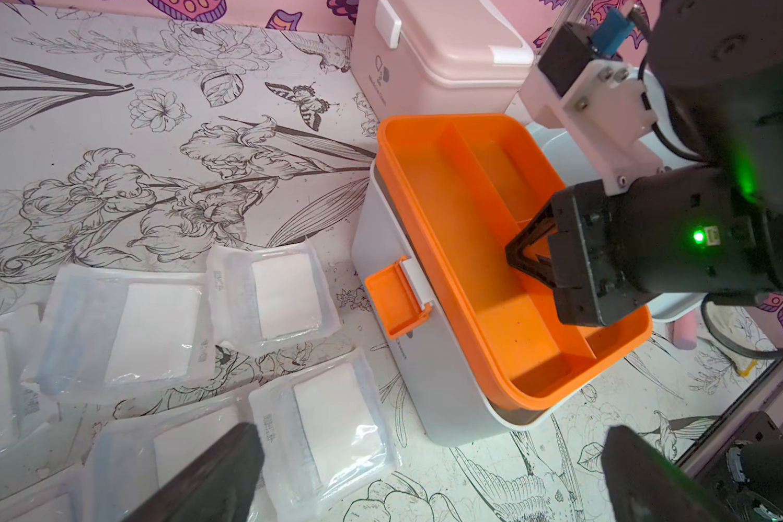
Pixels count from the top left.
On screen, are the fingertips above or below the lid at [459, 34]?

Below.

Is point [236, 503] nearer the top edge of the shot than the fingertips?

No.

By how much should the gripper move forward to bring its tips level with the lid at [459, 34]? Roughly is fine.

0.38 m.

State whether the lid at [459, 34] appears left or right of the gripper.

Right.

